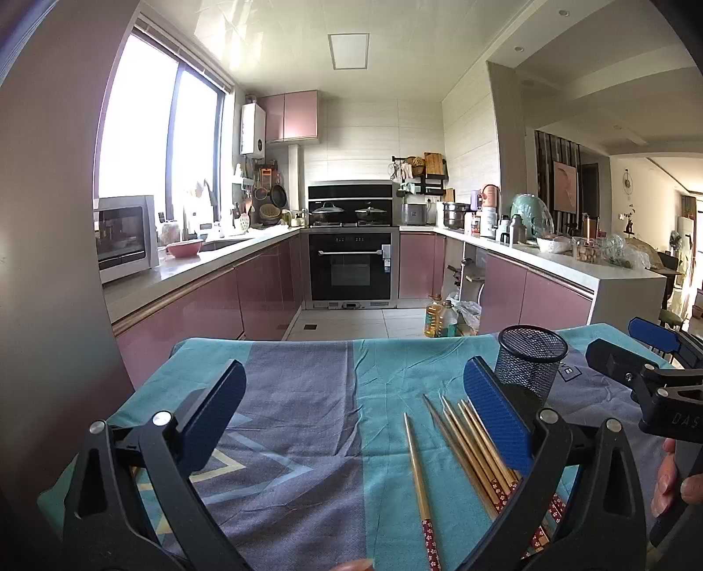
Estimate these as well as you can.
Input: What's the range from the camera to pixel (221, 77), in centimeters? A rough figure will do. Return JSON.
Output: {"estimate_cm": 152}
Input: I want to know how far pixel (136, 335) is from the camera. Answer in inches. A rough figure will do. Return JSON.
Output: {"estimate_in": 18}
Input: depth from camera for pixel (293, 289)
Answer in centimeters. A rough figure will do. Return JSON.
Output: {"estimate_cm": 219}
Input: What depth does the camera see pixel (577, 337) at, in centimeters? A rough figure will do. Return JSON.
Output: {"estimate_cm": 40}
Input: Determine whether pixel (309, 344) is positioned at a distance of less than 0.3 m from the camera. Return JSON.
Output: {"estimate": false}
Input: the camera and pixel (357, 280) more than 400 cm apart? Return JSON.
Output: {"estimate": false}
